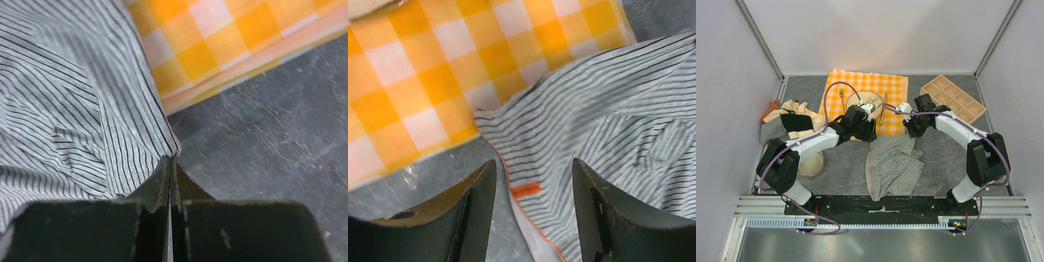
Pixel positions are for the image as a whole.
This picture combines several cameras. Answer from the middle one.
From the lens, the spot at pixel (x=386, y=108) is about 19.3 centimetres away.
The distance between the lens and the orange-trimmed hem seen at (x=549, y=243) is 25.1 centimetres.
The camera depth at the spot at pixel (x=517, y=200) is 23.0 centimetres.
The spot at pixel (x=475, y=88) appears at a camera distance of 20.8 centimetres.
The actual distance between the orange-trimmed hem seen at (x=549, y=243) and the spot at pixel (x=517, y=200) is close to 6.3 centimetres.
In the real scene, the spot at pixel (x=475, y=88) and the spot at pixel (x=386, y=108) are separated by 6.6 centimetres, point to point.
